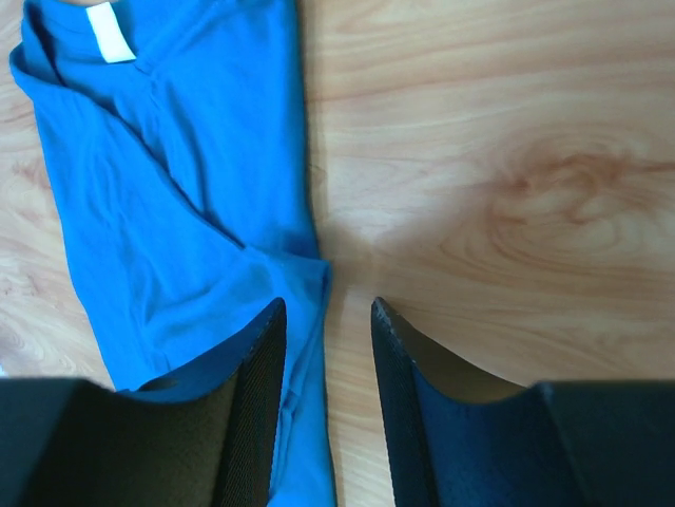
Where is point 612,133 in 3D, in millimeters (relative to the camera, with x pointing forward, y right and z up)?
(94, 65, 27)

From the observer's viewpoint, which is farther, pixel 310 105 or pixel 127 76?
pixel 127 76

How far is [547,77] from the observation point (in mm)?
98

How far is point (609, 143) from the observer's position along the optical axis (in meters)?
0.095

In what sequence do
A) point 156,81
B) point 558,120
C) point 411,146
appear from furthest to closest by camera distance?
point 156,81
point 411,146
point 558,120

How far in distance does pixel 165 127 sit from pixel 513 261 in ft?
0.518

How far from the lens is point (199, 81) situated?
0.164 m

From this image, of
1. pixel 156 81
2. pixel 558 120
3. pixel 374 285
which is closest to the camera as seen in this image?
pixel 558 120

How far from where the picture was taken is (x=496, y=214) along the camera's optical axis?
0.115m

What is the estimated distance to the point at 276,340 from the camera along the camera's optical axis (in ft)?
0.380

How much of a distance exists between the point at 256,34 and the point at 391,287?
99mm

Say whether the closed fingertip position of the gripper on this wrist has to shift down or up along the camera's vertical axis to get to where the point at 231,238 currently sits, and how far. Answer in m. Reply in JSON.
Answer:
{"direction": "up", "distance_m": 0.026}

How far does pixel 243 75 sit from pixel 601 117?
0.115 meters

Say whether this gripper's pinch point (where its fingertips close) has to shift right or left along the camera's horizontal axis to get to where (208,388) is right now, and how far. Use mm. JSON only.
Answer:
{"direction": "left", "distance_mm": 20}

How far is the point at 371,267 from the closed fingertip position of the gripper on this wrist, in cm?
2.1

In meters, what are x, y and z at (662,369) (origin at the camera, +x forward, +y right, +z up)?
(0.101, 0.083, -0.030)

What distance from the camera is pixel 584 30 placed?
91 mm

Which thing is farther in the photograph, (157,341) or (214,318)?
(157,341)

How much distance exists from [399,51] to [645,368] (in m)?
0.108

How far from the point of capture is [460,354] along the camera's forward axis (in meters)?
0.135

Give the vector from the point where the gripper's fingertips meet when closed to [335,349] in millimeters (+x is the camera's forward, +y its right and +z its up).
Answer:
(21, 2, -20)

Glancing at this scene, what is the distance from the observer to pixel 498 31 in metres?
0.101

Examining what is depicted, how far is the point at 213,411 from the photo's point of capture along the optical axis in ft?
0.186

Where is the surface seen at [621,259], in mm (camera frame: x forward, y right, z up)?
(100, 71, -2)

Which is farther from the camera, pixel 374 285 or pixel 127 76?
pixel 127 76

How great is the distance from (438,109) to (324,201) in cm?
5.3
